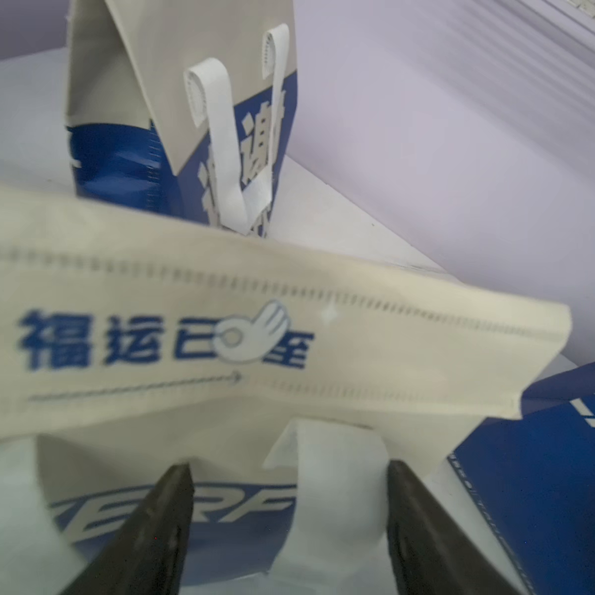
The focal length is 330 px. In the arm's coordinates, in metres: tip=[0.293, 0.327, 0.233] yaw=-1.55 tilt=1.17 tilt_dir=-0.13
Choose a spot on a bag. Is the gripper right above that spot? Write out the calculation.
Bag: at (182, 73)
Going straight down, the gripper lands at: (286, 480)
Offset right in the picture ≈ -0.065 m
Offset up in the picture ≈ 0.168 m
Picture right, in the arm's axes = (cos(yaw), sin(yaw)) = (cos(-1.55), sin(-1.55)) = (0.021, -1.000)
Picture up, in the arm's axes = (-sin(yaw), cos(yaw)) = (1.000, 0.021)
Move = offset right × picture right + offset up × picture up = -0.065 × (0.021, -1.000) + 0.168 × (1.000, 0.021) = (0.167, 0.069) m
Target = tip + move = (0.293, 0.327) + (0.167, 0.069) = (0.460, 0.396) m
Distance to move = √(0.167² + 0.069²) = 0.181 m
Lined up (within 0.02 m)? 0.181 ≥ 0.02, so no
